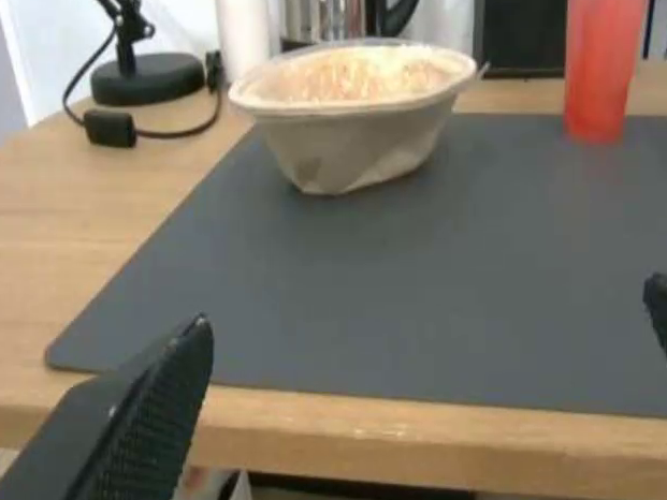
Q1. Need depth of the spot at (17, 437) from the camera.
A1. 27.9 centimetres.

Q2. Give me the depth of the spot at (380, 231).
A2. 38.4 centimetres.

Q3. How far into the scene is the spot at (370, 175), counting from the camera?
A3. 43.2 centimetres.

Q4. What's the camera's distance to the spot at (490, 173)?
A4. 45.4 centimetres.

Q5. Compute the depth of the beige pulp bowl at pixel (354, 115) in camera coordinates.
A5. 37.3 centimetres.

Q6. Where along the depth axis is the spot at (611, 98), counting from the camera?
A6. 47.4 centimetres.

